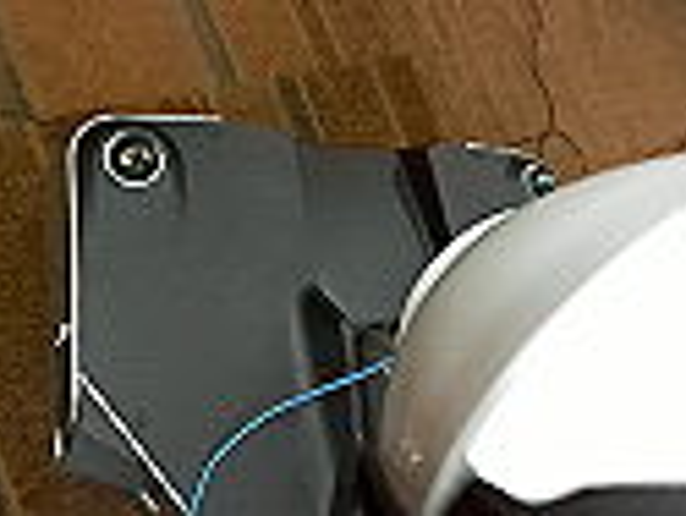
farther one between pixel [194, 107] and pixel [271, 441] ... pixel [194, 107]
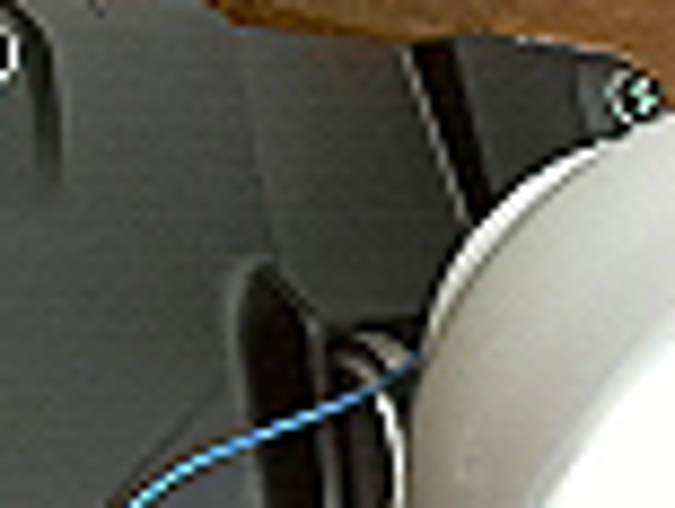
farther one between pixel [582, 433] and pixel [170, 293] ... pixel [170, 293]
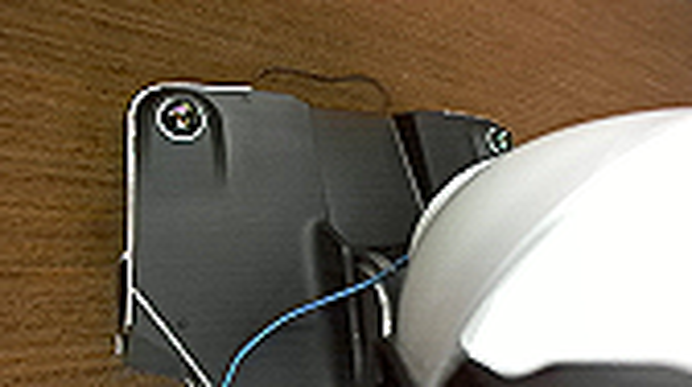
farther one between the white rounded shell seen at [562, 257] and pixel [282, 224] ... pixel [282, 224]
